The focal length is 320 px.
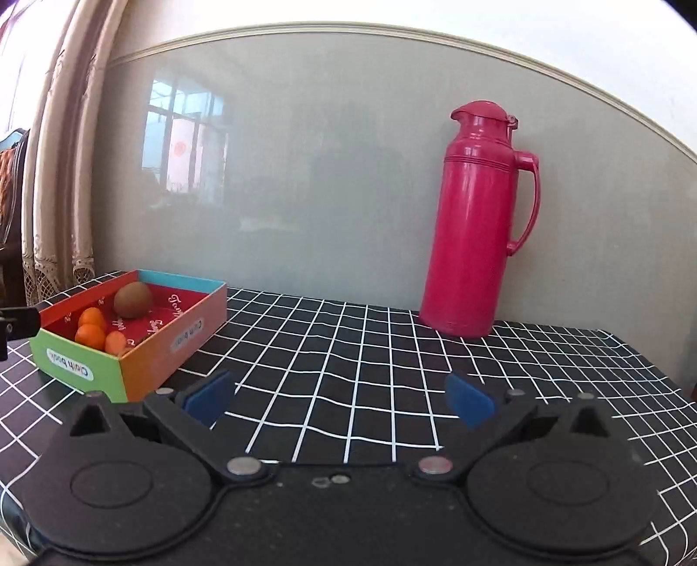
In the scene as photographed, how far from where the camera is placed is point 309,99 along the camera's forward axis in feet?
1.742

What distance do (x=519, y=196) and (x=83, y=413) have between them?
66.9 centimetres

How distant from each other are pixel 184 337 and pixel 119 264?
522 mm

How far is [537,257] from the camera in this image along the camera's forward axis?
566mm

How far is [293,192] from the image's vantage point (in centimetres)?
58.5

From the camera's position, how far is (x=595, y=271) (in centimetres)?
55.5

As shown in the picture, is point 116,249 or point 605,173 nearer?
point 605,173

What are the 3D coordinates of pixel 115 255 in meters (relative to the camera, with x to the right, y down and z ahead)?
(-0.562, -0.102, 0.658)

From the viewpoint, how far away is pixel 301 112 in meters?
0.540

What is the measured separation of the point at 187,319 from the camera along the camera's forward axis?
0.330 m

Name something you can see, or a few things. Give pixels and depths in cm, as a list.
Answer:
- black-and-white checked cloth (370, 370): 37.3 cm
- tall pink thermos (477, 227): 45.7 cm
- kiwi (133, 299): 39.1 cm

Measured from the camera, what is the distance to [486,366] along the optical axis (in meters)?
0.405

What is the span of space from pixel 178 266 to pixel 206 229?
0.110 metres

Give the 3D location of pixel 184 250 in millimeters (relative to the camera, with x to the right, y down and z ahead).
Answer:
(-337, -100, 637)

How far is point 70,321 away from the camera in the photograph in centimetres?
29.9

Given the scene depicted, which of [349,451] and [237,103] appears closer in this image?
[349,451]
